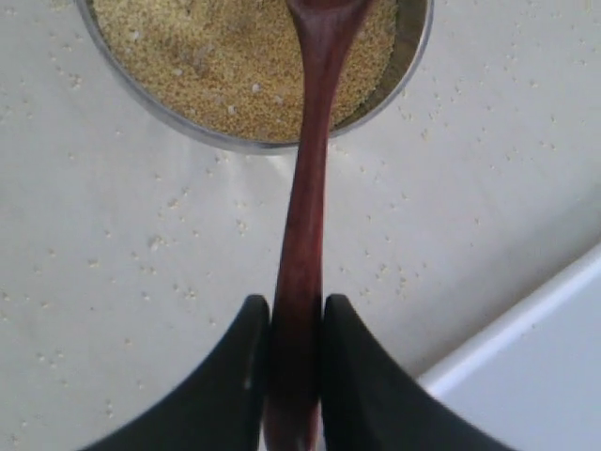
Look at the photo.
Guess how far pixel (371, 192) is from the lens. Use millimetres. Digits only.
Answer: 246
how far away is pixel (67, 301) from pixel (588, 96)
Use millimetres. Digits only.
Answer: 312
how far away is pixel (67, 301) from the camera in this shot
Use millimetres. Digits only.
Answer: 206
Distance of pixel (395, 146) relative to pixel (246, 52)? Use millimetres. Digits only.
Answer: 98
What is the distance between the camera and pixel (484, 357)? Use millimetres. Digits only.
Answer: 251
